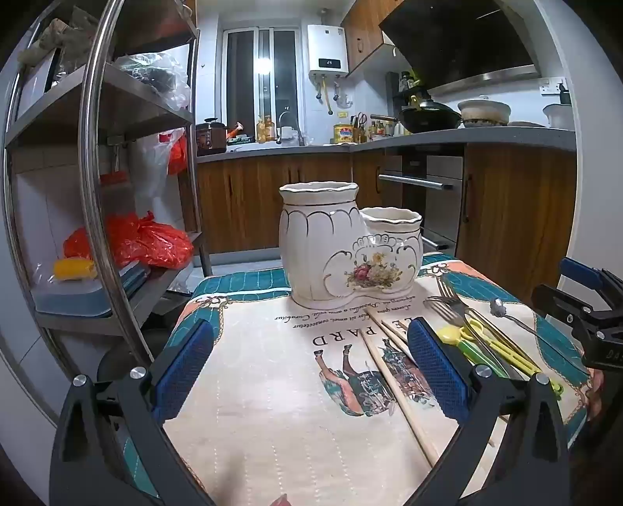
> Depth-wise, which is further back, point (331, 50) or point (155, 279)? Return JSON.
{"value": "point (331, 50)"}
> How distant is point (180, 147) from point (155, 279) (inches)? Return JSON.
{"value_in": 40.5}
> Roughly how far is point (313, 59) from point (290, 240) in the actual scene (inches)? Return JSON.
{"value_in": 82.5}
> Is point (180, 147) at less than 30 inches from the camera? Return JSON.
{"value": false}
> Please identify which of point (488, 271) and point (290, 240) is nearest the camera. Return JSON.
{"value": "point (290, 240)"}
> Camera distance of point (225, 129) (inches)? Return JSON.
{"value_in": 59.8}
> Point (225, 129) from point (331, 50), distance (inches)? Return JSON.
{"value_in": 46.5}
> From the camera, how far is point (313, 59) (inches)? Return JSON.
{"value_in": 61.3}
